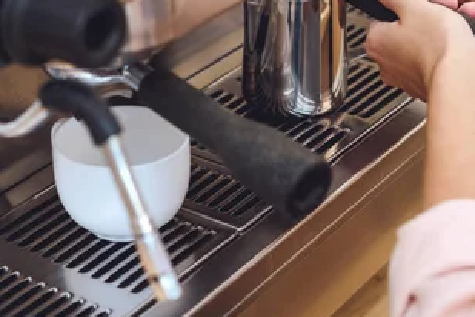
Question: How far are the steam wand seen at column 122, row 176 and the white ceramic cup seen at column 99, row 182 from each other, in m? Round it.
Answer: 0.24 meters

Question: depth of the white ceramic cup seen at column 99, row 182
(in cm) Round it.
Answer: 136 centimeters

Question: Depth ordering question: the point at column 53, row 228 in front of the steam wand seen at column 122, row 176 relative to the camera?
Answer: no

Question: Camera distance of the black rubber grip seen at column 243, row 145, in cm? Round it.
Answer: 118 centimeters

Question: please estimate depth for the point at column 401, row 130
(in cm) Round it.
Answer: 153 centimeters

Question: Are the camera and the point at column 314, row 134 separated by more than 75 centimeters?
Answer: yes

